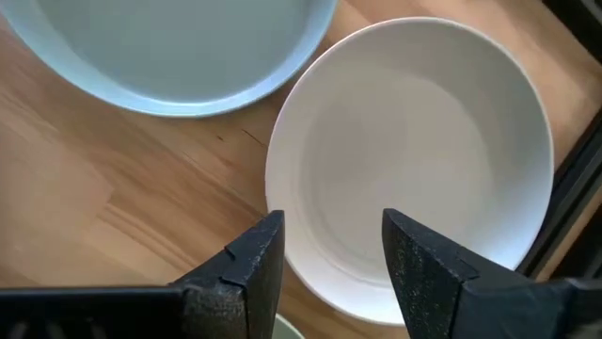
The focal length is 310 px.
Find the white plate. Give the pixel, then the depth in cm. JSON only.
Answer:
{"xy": [413, 150], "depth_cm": 22.1}

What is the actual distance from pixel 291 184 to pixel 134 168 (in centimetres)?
9.8

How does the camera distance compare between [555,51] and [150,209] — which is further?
[555,51]

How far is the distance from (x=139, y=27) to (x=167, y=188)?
9.9cm

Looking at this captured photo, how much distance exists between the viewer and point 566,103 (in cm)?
24.1

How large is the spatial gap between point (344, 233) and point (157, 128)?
0.143m

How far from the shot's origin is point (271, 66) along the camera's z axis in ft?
0.646

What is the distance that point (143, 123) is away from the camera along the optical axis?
188 millimetres

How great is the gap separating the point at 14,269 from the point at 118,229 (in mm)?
63

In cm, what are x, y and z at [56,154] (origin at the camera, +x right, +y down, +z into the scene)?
(-14.9, -0.9, 18.1)

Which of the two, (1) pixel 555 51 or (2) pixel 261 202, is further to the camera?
(1) pixel 555 51

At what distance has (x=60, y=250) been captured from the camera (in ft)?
0.612

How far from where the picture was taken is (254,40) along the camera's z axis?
0.635ft

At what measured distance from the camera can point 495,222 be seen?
0.224 m

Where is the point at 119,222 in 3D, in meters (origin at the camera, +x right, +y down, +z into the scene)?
(-0.118, 0.033, 0.191)

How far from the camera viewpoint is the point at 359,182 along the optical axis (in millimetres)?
217

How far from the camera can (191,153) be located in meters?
0.195

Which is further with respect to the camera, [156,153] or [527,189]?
[527,189]
